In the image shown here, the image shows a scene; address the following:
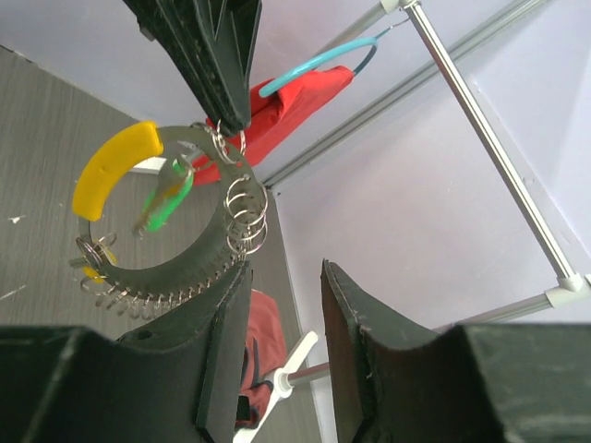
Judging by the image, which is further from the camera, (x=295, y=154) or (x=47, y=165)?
(x=295, y=154)

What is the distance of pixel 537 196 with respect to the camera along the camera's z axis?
0.64 meters

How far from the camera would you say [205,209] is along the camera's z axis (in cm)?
81.1

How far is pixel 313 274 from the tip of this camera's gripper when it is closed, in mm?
780

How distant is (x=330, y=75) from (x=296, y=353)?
558 millimetres

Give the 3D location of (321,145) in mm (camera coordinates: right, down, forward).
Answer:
(87, -223, 1010)

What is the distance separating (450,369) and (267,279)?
2.747 feet

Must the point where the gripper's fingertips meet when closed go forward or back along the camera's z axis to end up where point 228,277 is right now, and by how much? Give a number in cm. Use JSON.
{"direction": "back", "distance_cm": 2.8}

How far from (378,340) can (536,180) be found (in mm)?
729

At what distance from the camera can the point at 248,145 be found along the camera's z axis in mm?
521

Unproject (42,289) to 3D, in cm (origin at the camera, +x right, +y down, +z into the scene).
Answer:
(-32.8, 8.4, 47.4)

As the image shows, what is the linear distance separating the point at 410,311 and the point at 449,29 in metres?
0.61

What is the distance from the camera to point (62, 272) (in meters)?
0.50

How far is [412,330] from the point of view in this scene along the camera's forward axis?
0.249 ft

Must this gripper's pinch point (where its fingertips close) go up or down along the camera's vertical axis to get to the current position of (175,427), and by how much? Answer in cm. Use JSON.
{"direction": "down", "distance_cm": 1.7}

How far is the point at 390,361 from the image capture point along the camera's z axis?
47 millimetres

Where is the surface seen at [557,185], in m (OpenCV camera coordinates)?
(0.466, -0.069, 0.626)

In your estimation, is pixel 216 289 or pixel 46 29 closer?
pixel 216 289

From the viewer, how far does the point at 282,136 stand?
681mm

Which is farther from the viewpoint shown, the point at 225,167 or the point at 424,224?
the point at 424,224

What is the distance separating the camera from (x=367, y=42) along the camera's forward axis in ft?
1.71

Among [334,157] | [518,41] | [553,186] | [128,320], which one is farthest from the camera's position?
[334,157]

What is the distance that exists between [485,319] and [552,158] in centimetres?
34.6

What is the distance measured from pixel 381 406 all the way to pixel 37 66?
0.81 m

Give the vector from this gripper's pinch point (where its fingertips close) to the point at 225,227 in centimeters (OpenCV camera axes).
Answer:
(-3.0, -1.7, 3.3)

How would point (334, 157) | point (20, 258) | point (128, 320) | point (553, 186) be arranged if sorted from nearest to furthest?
point (20, 258)
point (128, 320)
point (553, 186)
point (334, 157)

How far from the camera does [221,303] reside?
9.7 centimetres
